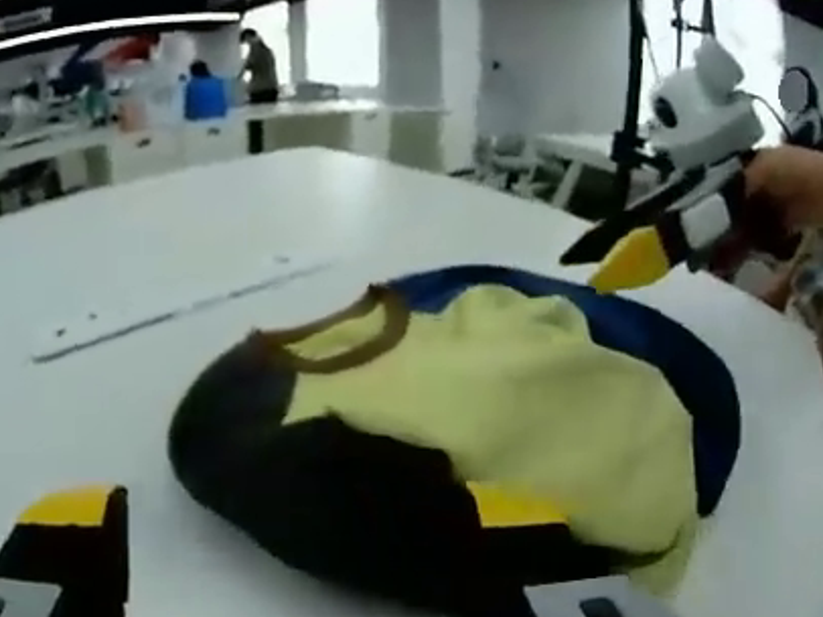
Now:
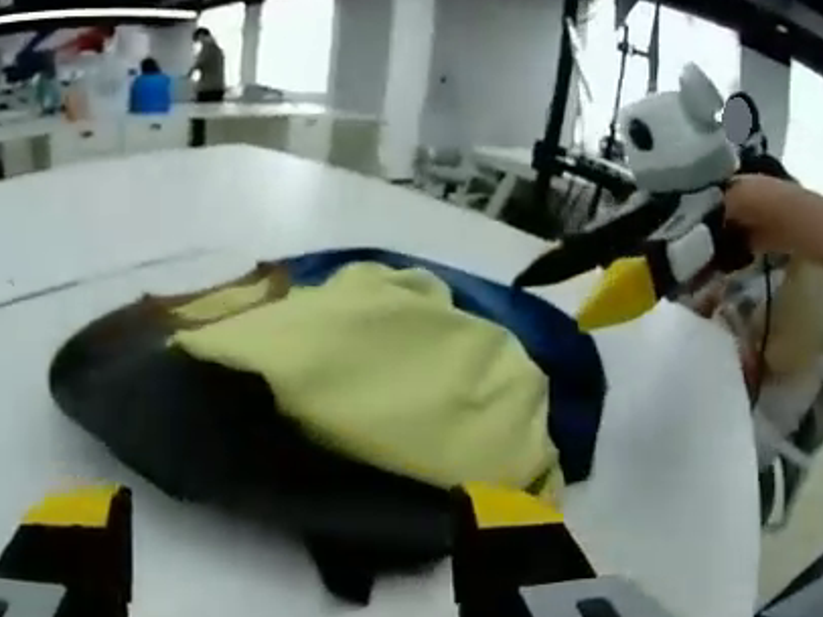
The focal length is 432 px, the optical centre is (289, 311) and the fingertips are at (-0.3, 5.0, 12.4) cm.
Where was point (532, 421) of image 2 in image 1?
[684, 469]
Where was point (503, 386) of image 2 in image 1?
[662, 434]
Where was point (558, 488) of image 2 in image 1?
[694, 532]
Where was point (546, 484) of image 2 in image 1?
[684, 529]
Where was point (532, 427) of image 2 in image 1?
[684, 476]
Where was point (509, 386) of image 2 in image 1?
[666, 433]
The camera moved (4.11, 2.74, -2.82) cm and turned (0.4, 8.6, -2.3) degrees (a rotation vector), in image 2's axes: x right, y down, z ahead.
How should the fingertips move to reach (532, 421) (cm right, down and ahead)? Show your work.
In image 1: (684, 469)
Lens distortion: too large to triangulate
Depth by eye ≈ 17.4 cm
Right of the camera ≈ 11.3 cm
Down from the camera ≈ 5.1 cm
Offset = (right, down, depth) - fingertips = (11.3, 5.1, 17.4) - (-0.3, 5.0, 12.4) = (11.6, 0.1, 5.0) cm
Would closing now pinch that exact spot? no
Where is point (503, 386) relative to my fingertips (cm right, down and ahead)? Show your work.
In image 1: (662, 434)
Lens distortion: too large to triangulate
Depth by eye ≈ 18.4 cm
Right of the camera ≈ 10.1 cm
Down from the camera ≈ 3.6 cm
Offset = (right, down, depth) - fingertips = (10.1, 3.6, 18.4) - (-0.3, 5.0, 12.4) = (10.4, -1.4, 6.0) cm
Would closing now pinch that exact spot? no
